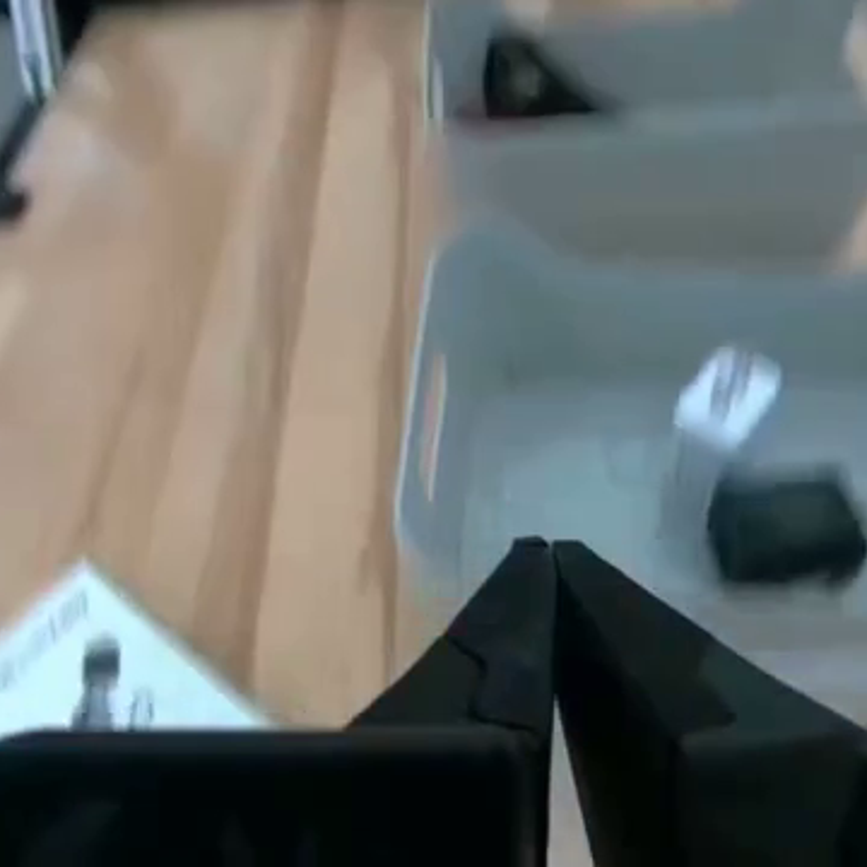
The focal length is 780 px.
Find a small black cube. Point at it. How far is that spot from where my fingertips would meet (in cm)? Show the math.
Where the fingertips would meet: pixel (546, 570), depth ~ 10.9 cm
Small black cube: pixel (786, 526), depth ~ 24.2 cm
Forward = object depth - fingertip depth = 24.2 - 10.9 = 13.3 cm
Right of the fingertips ~ 8.8 cm
Down from the fingertips ~ 0.9 cm
Straight-line distance = sqrt(forward**2 + right**2 + down**2) = sqrt(13.3**2 + 8.8**2 + 0.9**2) = 16.0 cm
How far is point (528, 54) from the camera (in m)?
0.383
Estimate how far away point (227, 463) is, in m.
0.316
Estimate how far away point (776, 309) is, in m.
0.280
